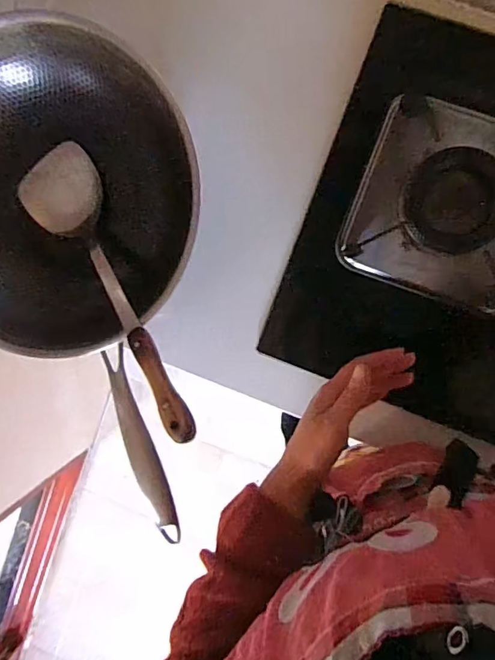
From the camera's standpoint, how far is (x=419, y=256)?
1.906 ft

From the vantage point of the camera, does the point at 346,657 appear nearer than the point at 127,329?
Yes

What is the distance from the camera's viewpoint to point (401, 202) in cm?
57.5

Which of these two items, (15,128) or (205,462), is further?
(205,462)

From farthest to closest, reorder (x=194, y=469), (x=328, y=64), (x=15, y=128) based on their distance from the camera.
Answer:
(x=194, y=469), (x=328, y=64), (x=15, y=128)

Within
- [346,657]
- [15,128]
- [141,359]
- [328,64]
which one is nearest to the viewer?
[346,657]

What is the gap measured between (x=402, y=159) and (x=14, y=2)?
499mm

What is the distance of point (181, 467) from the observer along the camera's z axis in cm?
164.7

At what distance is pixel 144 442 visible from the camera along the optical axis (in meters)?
0.487

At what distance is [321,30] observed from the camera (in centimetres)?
70.0

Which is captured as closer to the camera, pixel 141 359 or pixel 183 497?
pixel 141 359

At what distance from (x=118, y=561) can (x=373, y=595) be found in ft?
5.183

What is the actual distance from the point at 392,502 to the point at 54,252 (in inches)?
19.08

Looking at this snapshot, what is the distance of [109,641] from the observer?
5.305 feet

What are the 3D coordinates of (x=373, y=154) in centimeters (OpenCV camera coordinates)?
(15.2, -21.0, 57.4)

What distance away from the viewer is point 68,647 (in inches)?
61.47

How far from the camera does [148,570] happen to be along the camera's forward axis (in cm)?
165.3

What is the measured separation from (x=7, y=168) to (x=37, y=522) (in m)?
1.298

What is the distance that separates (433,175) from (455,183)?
26 millimetres

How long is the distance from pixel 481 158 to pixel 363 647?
1.681 ft

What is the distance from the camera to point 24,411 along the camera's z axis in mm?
1099

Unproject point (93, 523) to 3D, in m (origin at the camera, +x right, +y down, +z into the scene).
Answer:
(-0.504, 0.634, 1.564)

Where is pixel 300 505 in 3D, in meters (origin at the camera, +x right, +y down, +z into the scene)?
(0.045, 0.151, 0.413)
